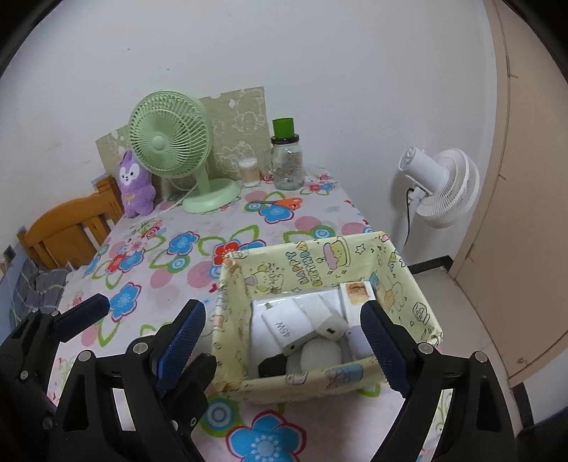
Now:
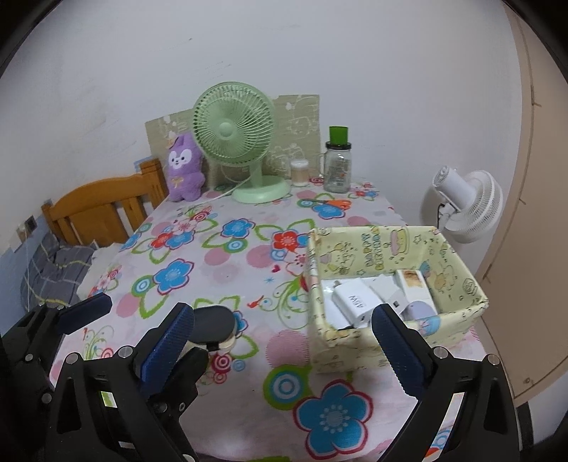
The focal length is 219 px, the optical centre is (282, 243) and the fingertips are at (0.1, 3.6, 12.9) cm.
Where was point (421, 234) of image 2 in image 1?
[365, 242]
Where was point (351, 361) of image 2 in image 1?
[273, 398]
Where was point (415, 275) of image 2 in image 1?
[362, 288]
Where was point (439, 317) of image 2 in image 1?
[362, 365]
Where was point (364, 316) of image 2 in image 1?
[294, 345]
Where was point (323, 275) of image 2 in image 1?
[254, 297]
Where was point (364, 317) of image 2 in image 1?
[293, 346]
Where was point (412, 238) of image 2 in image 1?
[353, 249]
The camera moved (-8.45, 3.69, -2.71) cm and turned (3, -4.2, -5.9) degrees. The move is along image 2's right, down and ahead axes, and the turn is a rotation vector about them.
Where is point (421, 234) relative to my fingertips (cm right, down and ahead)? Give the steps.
Match in image 1: (365, 242)
Lens distortion: too large to triangulate
Estimated depth ≈ 27.1 cm
Right of the camera ≈ 20.2 cm
Down from the camera ≈ -1.3 cm
From the fingertips = (right, down, depth) - fingertips = (20.2, -1.3, 27.1) - (0.1, 3.6, 12.9) = (20.1, -4.9, 14.2) cm
Would the fingertips close on that exact spot? no
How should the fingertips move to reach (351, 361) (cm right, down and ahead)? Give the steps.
Match in image 1: (273, 398)
Lens distortion: too large to triangulate
Estimated depth ≈ 18.6 cm
Right of the camera ≈ 6.9 cm
Down from the camera ≈ 11.6 cm
From the fingertips = (right, down, depth) - fingertips = (6.9, 11.6, 18.6) - (0.1, 3.6, 12.9) = (6.8, 8.0, 5.7) cm
Would the fingertips close on that exact spot? no
